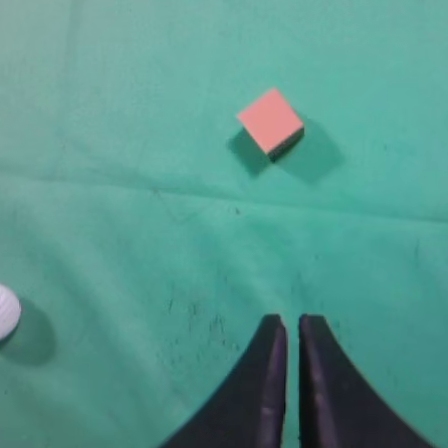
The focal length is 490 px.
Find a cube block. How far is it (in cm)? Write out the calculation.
Location: (269, 122)
Opposite edges: (255, 100), (290, 147)
Size in pixels = sqrt((290 - 255)**2 + (147 - 100)**2) = 59 px
Real size ~ 3.8 cm
Distance = focal length * real size / size in pixels = 490 * 3.8 / 59 = 31.6 cm
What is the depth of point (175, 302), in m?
0.327
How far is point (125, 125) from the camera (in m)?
0.346
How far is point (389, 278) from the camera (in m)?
0.320
